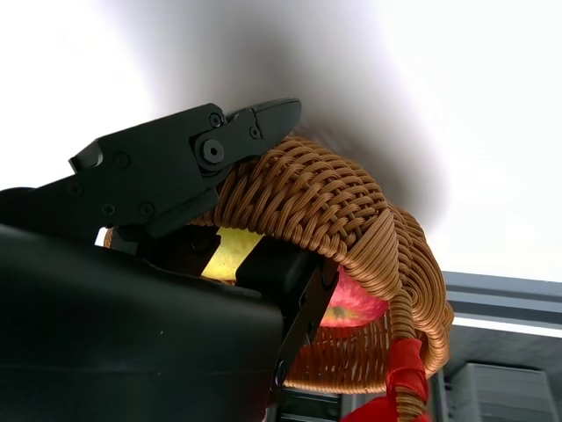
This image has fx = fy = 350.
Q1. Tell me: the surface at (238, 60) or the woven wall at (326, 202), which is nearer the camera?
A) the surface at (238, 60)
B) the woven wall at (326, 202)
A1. B

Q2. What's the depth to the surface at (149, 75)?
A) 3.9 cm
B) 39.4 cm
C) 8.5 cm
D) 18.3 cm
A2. D

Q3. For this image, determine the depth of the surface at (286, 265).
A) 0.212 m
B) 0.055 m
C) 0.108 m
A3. C

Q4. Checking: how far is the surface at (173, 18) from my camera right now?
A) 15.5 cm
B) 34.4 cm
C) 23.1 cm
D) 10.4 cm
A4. A

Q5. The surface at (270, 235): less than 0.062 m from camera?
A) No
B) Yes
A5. A

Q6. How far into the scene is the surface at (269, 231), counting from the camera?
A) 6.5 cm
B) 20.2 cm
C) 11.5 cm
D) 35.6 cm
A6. C

